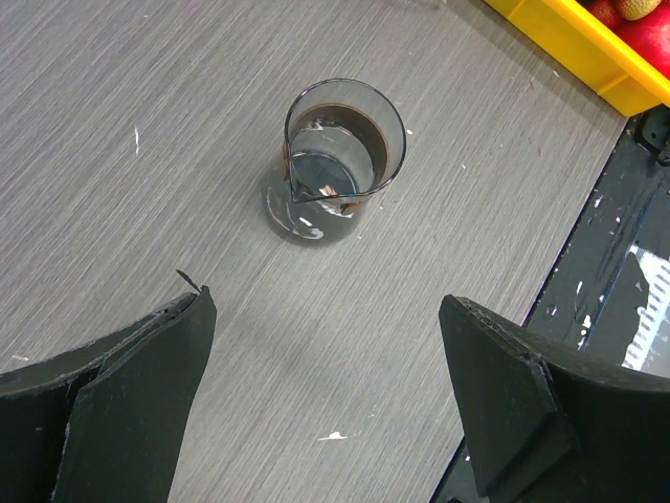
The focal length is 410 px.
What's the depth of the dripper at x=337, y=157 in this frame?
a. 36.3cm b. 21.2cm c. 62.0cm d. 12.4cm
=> a
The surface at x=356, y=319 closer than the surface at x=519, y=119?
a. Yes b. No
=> a
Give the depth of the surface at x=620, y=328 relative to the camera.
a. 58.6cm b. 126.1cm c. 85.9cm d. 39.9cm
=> d
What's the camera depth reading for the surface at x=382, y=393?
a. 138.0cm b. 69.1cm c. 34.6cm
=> c
